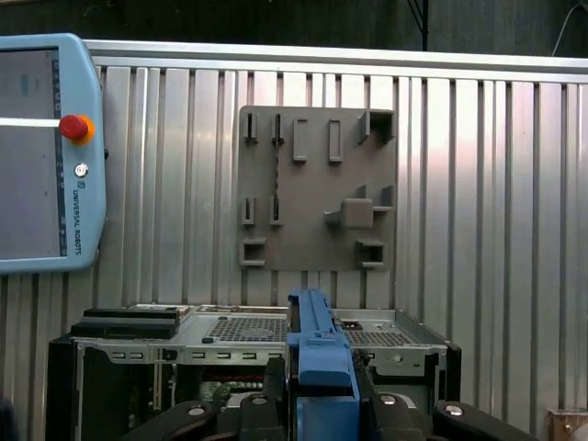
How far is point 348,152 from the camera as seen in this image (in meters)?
0.482

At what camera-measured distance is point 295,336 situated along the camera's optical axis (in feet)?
0.503

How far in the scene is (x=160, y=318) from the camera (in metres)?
0.347

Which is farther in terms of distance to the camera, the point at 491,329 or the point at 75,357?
the point at 491,329

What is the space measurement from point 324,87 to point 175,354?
377mm

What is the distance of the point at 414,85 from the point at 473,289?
29.0 cm

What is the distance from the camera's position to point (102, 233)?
0.478 meters

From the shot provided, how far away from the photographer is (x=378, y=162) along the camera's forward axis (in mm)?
485

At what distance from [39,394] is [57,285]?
146mm

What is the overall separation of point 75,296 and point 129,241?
0.333ft

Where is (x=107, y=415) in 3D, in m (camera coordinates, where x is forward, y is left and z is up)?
(0.397, 0.206, -0.211)

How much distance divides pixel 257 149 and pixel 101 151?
0.193m

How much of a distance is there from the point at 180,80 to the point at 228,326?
1.085 feet

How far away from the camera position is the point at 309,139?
47.9 centimetres

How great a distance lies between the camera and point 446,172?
495mm

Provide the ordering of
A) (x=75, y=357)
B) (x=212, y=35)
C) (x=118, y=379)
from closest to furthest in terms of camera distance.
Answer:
1. (x=75, y=357)
2. (x=118, y=379)
3. (x=212, y=35)

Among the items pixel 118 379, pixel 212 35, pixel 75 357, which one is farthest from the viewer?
pixel 212 35

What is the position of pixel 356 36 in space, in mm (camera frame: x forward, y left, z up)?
(1318, -226, 688)

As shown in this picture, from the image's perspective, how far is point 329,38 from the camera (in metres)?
1.316

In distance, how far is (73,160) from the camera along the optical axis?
0.439 m

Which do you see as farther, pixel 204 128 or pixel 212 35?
pixel 212 35

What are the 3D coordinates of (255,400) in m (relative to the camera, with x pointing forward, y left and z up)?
(0.108, 0.011, -0.052)
